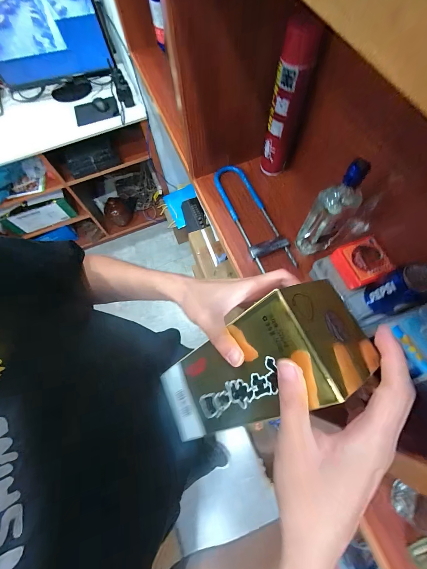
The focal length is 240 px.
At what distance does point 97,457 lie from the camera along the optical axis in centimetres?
31.3

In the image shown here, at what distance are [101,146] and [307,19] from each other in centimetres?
110.6

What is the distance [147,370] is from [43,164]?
134.5 cm

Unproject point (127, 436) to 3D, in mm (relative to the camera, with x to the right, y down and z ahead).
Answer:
(-117, 207, 334)

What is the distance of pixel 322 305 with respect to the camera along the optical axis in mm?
205

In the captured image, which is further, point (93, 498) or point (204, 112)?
point (204, 112)

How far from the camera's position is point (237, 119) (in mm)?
681

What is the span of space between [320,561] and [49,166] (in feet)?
5.27

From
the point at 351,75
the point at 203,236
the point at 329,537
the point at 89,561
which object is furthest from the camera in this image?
the point at 203,236

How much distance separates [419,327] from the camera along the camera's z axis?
0.36 meters

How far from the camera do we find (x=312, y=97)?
504mm

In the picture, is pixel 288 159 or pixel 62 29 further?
pixel 62 29

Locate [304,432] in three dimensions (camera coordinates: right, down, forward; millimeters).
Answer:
(64, 104, 171)

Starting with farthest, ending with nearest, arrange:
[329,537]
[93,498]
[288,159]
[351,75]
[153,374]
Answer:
[288,159], [351,75], [153,374], [93,498], [329,537]

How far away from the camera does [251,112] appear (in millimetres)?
646

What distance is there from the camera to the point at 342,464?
161 millimetres

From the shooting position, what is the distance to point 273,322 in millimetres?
196

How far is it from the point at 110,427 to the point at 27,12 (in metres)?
1.45

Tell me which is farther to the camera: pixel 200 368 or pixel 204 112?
pixel 204 112

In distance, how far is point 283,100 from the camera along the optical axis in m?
0.50

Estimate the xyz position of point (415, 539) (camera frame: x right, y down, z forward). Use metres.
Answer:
(0.321, 0.405, 0.389)

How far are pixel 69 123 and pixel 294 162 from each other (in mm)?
1227

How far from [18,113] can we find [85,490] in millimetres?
1631
